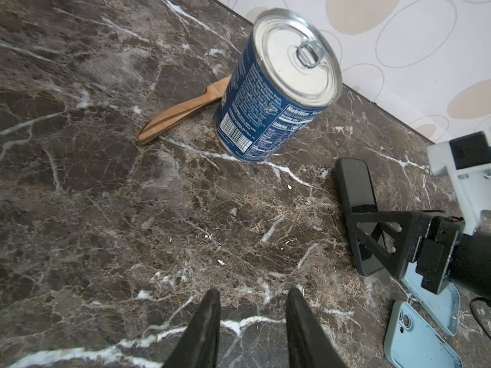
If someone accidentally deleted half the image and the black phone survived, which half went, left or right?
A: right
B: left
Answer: B
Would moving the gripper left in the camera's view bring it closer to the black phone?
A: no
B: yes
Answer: A
